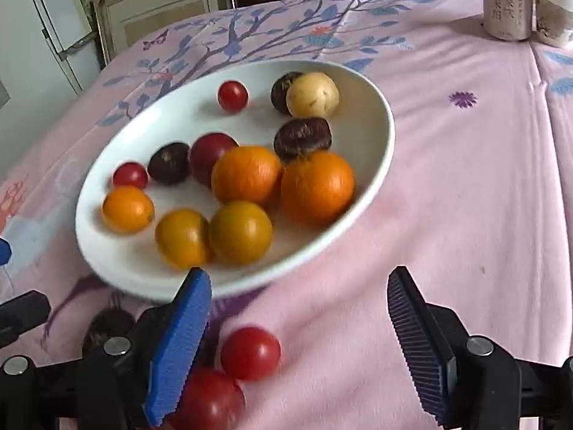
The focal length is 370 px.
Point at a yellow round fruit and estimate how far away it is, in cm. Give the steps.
Location: (239, 231)
Edges: (209, 232), (273, 232)
Size in the image = 273 − 209 = 64 px
True size ≈ 3.7 cm
Depth = focal length × true size / size in the image = 370 × 3.7 / 64 = 21.4 cm
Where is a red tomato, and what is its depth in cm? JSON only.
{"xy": [250, 352], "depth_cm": 16.2}
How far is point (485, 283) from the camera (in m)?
0.180
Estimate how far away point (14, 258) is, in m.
0.281
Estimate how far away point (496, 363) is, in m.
0.067
